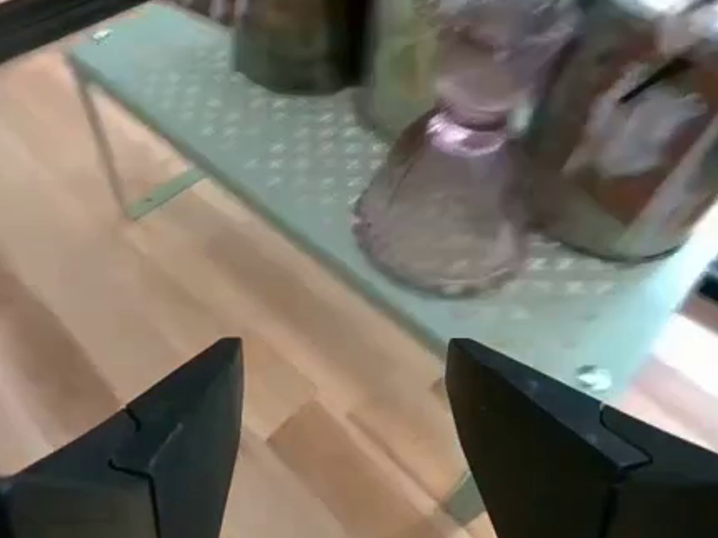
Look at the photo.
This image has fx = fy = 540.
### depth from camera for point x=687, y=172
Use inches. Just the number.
7.1

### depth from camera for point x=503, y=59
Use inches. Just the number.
6.2

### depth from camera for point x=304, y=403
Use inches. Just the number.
12.5

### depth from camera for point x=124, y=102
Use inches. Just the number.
10.5

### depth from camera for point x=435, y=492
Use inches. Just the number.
11.5

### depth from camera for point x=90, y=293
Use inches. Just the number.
13.8

